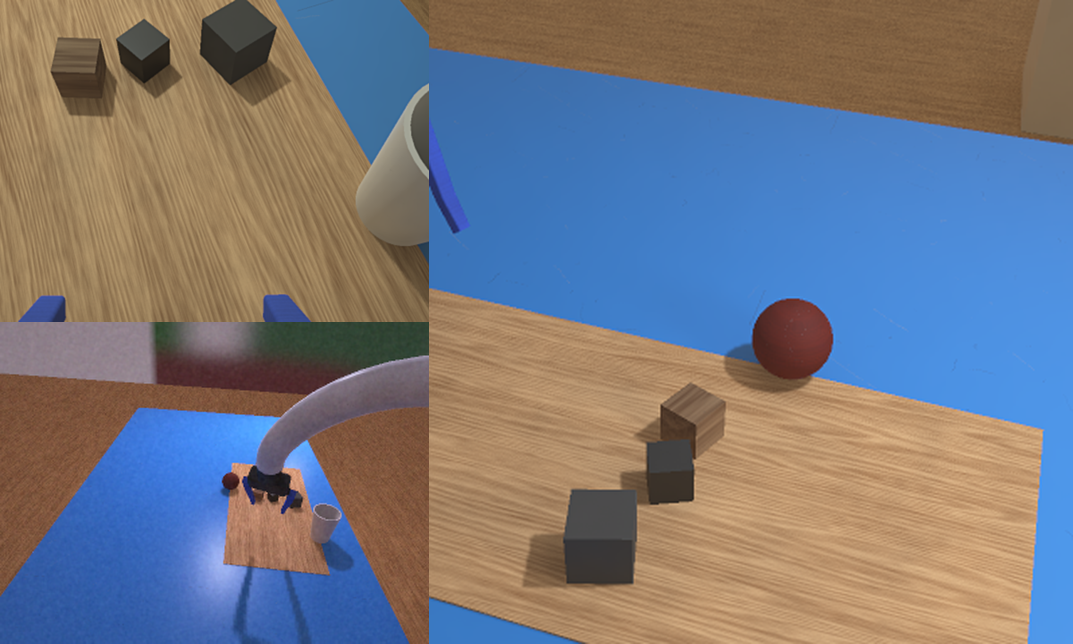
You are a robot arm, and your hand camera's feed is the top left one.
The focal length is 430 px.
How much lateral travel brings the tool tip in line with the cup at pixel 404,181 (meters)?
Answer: Best guess: 0.112 meters to the right.
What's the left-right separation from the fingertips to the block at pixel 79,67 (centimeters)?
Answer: Maybe 5.7 centimeters to the left.
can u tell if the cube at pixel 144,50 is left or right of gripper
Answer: Easy: left.
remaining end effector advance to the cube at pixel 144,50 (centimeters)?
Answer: Around 15.8 centimeters forward.
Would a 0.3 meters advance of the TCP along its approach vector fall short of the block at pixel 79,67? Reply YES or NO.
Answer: NO
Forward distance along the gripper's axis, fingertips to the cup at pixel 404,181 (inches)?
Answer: The cup at pixel 404,181 is 2.2 inches ahead.
